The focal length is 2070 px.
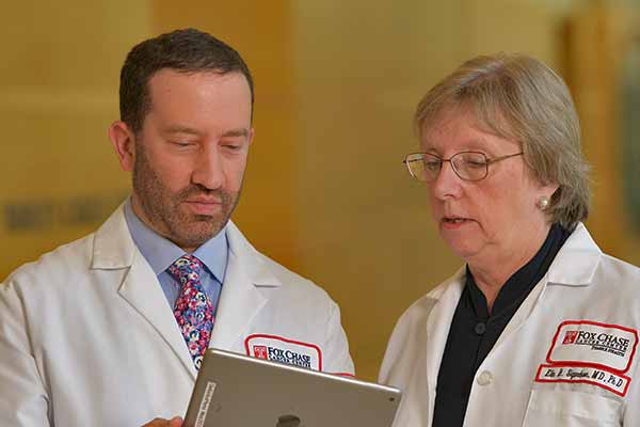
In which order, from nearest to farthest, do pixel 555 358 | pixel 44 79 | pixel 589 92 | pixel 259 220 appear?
pixel 555 358 < pixel 44 79 < pixel 259 220 < pixel 589 92

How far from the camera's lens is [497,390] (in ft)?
13.5

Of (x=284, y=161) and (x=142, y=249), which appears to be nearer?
(x=142, y=249)

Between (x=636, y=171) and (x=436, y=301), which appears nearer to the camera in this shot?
(x=436, y=301)

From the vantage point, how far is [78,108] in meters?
7.21

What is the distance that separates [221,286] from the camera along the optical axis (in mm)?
4469

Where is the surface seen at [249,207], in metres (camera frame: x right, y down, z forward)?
(-0.30, -0.02, 8.65)

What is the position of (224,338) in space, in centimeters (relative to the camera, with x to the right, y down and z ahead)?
(-19, 26, 423)

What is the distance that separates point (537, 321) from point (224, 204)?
675 mm

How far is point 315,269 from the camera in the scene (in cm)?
950

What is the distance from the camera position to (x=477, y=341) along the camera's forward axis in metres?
4.32

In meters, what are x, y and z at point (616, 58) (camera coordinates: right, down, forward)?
(1.68, -0.88, 11.80)

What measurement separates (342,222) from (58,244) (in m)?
2.83

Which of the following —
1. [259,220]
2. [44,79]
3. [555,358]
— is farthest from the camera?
[259,220]

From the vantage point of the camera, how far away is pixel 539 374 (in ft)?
13.3

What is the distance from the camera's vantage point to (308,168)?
30.5 feet

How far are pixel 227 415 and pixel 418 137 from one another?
1181 mm

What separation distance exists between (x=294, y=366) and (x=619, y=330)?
0.80m

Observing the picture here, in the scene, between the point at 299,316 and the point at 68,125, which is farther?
the point at 68,125

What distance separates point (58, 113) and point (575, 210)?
123 inches

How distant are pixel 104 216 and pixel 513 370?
3.54 m

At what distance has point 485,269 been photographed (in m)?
4.34

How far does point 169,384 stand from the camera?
4.14 m
